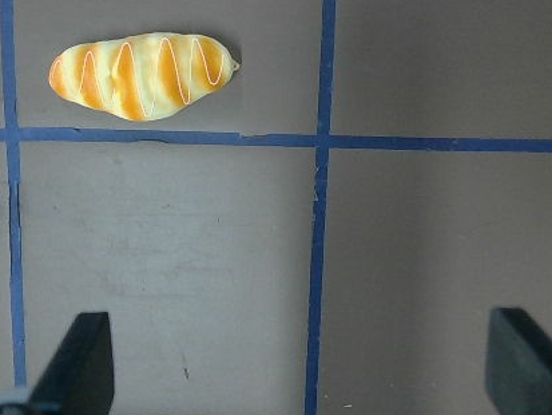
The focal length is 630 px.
> What's the straight distance from pixel (441, 83) over to pixel (289, 229)? (Unit: cm) Tell me briefly.
Between pixel (441, 83) and pixel (289, 229), the distance is 16.1 cm.
> Depth of pixel (350, 407) from the viewer? (Unit: cm) Tell me briefly.
Pixel (350, 407) is at a depth of 53.1 cm.
> At what distance from the camera does pixel (90, 125) appear? (Unit: cm) Tell me briefly.
The estimated depth of pixel (90, 125) from the camera is 47.5 cm.
> What's the camera's distance to pixel (536, 261)? (Unit: cm) Tell me briefly.
Pixel (536, 261) sits 50.3 cm from the camera.
> If I'm looking through this camera, how far away is pixel (441, 83)? (Unit: cm) Tell me briefly.
From the viewpoint of this photo, pixel (441, 83) is 47.1 cm away.
